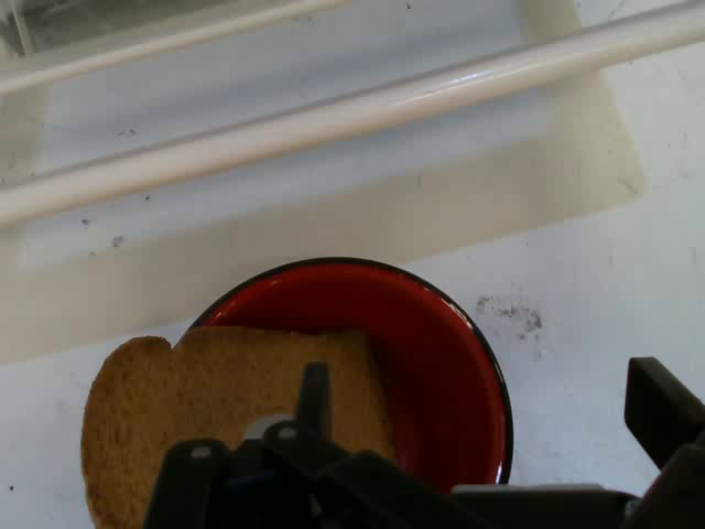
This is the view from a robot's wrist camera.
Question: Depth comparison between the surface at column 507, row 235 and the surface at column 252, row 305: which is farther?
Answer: The surface at column 507, row 235

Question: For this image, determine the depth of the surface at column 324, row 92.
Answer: 44.1 centimeters

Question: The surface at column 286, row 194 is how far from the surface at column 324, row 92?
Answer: 8.1 centimeters

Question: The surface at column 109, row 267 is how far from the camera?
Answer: 40.5 centimeters

